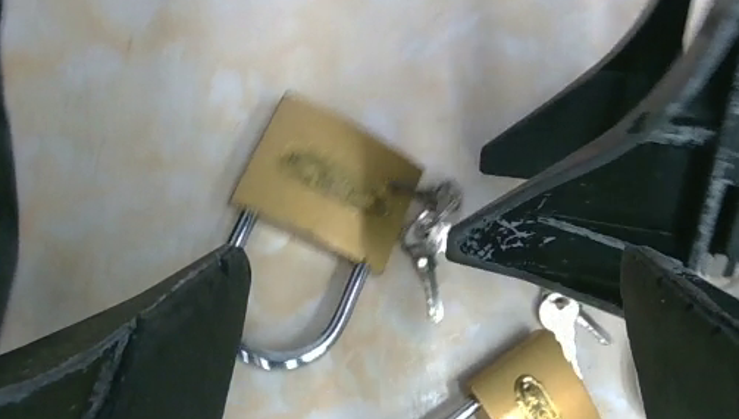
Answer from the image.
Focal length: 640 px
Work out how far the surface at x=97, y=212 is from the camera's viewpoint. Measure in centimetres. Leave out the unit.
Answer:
24.2
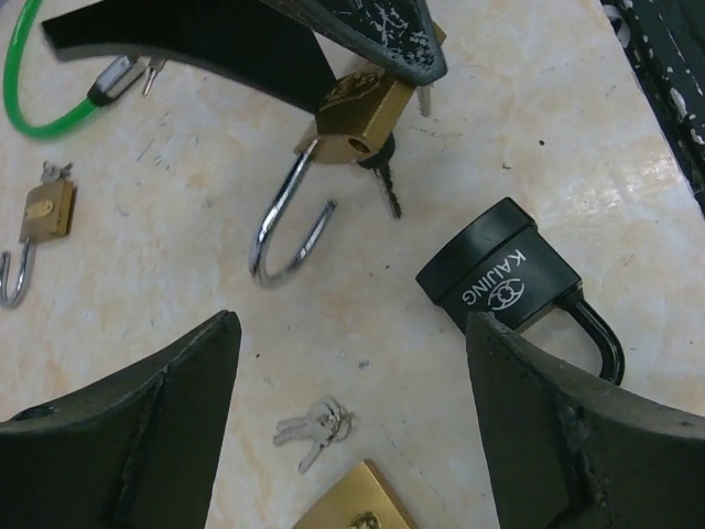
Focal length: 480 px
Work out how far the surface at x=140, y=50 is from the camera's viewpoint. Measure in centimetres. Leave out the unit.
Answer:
17.9
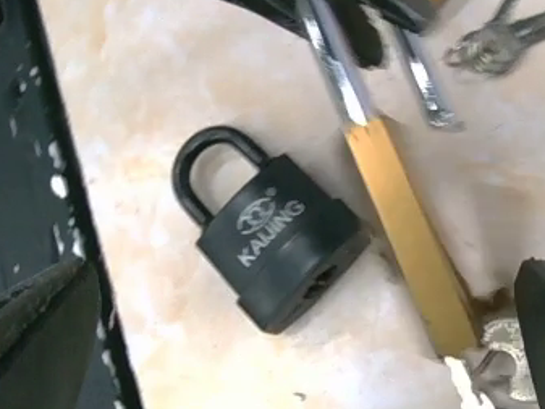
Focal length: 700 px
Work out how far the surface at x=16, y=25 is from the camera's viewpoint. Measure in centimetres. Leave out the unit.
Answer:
36.5
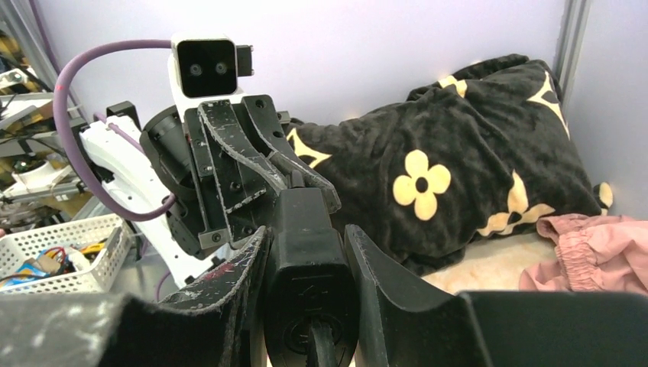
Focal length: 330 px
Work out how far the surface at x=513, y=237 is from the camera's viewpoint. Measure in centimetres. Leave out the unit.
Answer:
65.4
